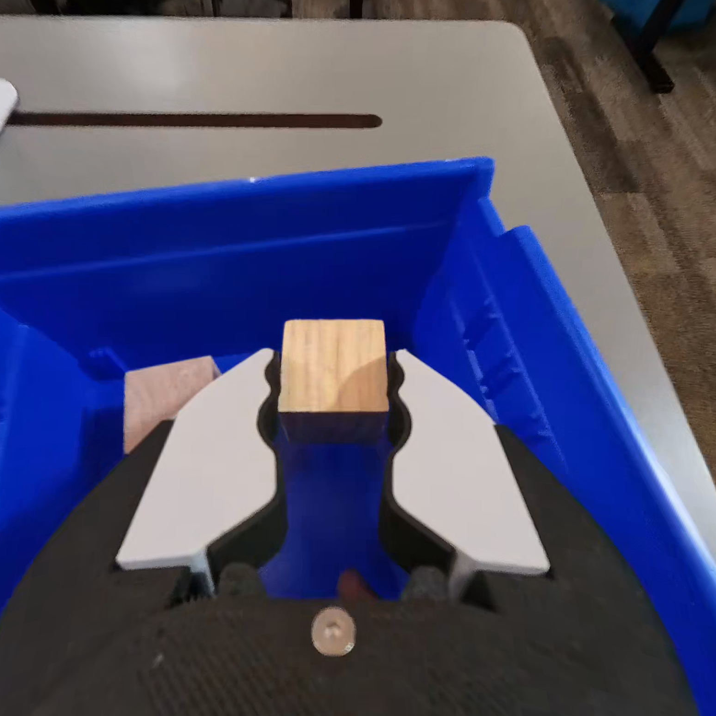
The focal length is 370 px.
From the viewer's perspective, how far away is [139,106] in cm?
31.8

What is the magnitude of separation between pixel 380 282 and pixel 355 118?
21.6 centimetres

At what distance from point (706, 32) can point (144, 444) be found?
288.4 centimetres

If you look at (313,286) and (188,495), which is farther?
(313,286)

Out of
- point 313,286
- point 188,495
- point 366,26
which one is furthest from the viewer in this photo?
point 366,26

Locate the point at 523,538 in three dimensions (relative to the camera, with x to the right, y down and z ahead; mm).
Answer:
(30, 33, 68)

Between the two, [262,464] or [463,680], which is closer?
[463,680]

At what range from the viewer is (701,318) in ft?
3.734

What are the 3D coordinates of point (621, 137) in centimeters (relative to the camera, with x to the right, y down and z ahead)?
(98.5, -82.7, 150.8)

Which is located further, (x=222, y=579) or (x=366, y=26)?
(x=366, y=26)

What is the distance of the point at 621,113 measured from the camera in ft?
5.179

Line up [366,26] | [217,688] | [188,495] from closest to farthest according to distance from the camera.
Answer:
[217,688]
[188,495]
[366,26]

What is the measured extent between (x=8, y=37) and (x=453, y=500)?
56.9 centimetres

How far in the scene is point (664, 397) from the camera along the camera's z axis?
8.72 inches

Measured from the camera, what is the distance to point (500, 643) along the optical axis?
1.94 inches

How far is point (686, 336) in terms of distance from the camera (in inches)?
43.60

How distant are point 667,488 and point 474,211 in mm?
112

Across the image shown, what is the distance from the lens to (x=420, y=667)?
0.046 meters

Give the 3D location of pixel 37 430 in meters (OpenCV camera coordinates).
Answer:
(-0.140, 0.032, 0.151)

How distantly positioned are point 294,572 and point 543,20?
2590 mm

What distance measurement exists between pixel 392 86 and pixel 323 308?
0.272 meters

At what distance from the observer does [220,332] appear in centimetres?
19.4

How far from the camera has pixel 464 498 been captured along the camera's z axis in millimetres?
75
